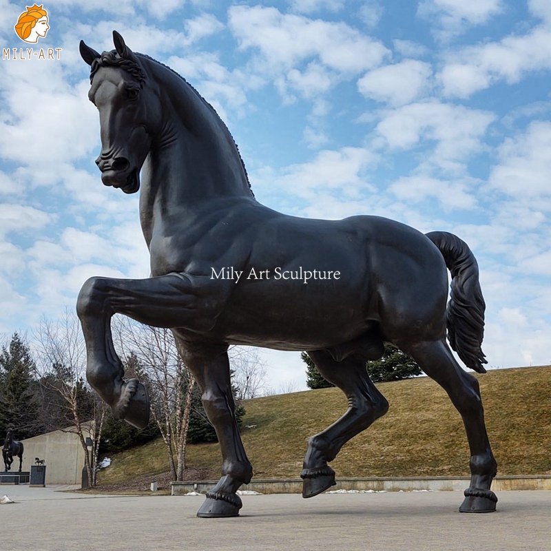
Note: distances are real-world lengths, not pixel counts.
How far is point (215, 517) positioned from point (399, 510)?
1670 millimetres

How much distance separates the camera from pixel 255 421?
32094mm

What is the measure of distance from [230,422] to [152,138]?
2.40 metres

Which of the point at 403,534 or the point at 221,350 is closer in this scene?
the point at 403,534

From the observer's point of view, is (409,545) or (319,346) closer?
(409,545)

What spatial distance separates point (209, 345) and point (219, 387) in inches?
14.6

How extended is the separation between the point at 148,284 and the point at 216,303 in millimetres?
511

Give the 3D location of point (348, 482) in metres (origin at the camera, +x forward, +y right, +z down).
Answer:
(15.75, 1.81, 5.17)

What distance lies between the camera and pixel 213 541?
10.5 ft

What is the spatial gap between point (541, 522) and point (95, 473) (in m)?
25.3

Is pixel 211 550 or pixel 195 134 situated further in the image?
pixel 195 134

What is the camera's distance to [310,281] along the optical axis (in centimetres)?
486

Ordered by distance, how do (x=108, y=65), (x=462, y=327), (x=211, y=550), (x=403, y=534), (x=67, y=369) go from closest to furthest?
(x=211, y=550)
(x=403, y=534)
(x=108, y=65)
(x=462, y=327)
(x=67, y=369)

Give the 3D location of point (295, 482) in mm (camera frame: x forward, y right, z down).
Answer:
(16031, 517, 5262)

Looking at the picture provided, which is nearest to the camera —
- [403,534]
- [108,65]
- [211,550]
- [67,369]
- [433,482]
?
[211,550]

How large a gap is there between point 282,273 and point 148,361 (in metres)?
19.3

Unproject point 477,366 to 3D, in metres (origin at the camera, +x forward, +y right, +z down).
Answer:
(5.80, 1.86, 0.83)

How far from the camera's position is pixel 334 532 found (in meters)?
3.51

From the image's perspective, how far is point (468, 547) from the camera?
2.81 meters

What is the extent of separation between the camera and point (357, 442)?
25078 mm

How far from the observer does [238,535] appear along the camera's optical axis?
3.46 metres

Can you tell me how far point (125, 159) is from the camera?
15.4 ft

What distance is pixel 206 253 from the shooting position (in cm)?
459
